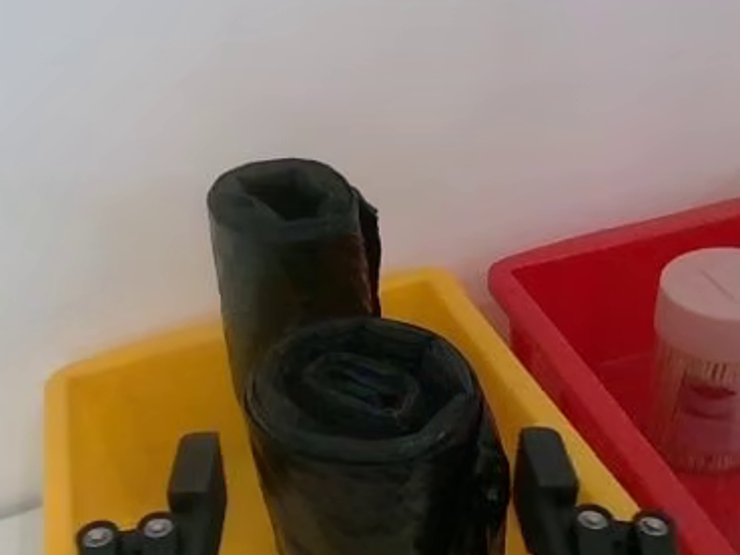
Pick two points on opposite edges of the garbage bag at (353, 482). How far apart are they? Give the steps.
Physical size: about 4.9 cm
Edge pixels: (268, 501), (501, 452)
Apparent size = sqrt((501 - 268)^2 + (501 - 452)^2) = 238 px
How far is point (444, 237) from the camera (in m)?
0.373
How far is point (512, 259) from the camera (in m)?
0.359
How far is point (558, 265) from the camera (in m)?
0.357
